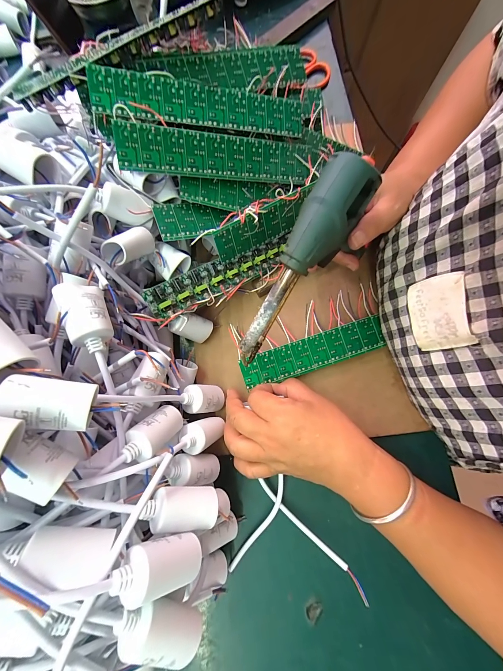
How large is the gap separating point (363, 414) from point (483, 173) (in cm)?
23.3

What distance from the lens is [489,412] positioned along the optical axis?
178 mm

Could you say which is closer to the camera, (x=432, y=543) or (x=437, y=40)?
(x=432, y=543)

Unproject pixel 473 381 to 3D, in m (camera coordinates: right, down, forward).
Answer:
(0.160, 0.033, 0.181)

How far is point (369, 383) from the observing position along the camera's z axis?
0.295m

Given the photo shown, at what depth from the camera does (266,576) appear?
0.250 meters

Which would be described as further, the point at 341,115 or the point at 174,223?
the point at 341,115

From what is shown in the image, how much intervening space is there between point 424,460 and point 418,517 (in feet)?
0.307

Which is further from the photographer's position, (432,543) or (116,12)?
(116,12)

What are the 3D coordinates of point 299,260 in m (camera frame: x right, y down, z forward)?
(0.037, -0.059, 0.198)

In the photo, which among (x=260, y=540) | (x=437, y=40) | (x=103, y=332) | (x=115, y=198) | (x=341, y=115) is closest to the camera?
(x=103, y=332)

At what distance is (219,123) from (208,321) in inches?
7.90

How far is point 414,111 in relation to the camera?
0.777 meters

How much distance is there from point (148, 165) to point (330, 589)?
0.450 meters

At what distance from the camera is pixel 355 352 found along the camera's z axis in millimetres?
289

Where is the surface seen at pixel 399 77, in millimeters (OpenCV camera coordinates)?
(391, -684, 667)

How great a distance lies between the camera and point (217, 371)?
0.301m

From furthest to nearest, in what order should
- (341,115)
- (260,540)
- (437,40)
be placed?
(437,40) > (341,115) > (260,540)

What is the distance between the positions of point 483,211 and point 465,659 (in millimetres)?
400

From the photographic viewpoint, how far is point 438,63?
2.199ft

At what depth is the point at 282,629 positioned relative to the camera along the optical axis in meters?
0.245

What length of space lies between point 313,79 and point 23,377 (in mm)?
525

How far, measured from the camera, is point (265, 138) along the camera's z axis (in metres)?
0.266
